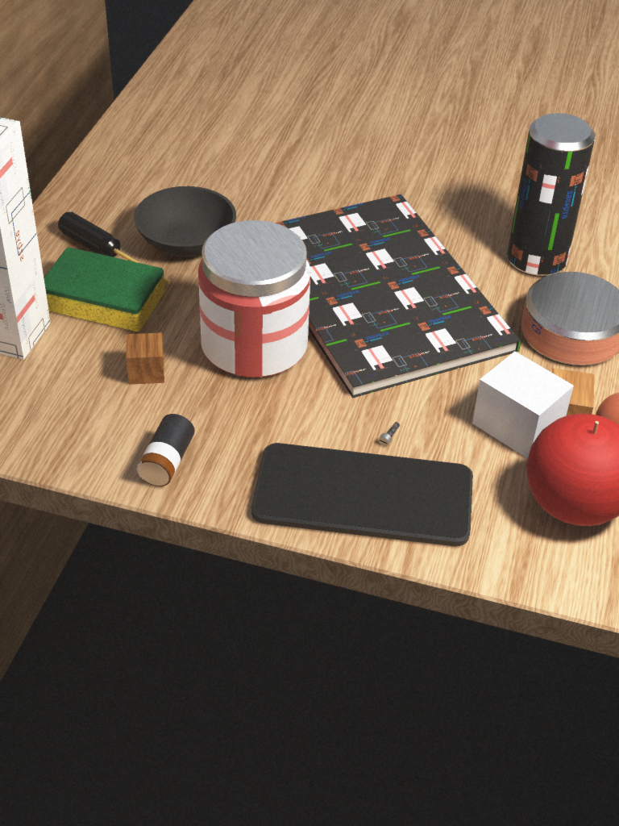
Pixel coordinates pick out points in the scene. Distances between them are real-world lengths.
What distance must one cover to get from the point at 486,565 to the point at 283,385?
0.735ft

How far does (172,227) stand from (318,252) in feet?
0.45

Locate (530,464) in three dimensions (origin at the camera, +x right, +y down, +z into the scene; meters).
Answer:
(0.153, 0.035, 0.856)

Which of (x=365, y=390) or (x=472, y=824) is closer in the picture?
(x=365, y=390)

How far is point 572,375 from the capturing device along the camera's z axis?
3.134 feet

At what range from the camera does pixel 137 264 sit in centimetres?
102.9

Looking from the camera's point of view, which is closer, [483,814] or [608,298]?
[608,298]

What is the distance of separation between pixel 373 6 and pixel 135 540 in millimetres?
992

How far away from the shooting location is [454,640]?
192.8 centimetres

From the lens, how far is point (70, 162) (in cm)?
117.7

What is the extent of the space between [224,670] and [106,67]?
898 millimetres

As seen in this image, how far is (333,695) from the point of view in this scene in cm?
185.0

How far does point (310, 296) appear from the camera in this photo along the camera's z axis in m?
1.03

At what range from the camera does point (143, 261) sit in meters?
1.07

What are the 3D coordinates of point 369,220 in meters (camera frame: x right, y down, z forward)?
(0.054, -0.172, 1.105)

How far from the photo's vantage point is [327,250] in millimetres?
1072

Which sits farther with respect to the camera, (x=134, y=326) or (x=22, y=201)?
(x=134, y=326)

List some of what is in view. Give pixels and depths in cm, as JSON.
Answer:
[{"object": "phone", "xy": [364, 494], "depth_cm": 87.8}, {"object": "jar", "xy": [254, 298], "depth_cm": 91.5}]
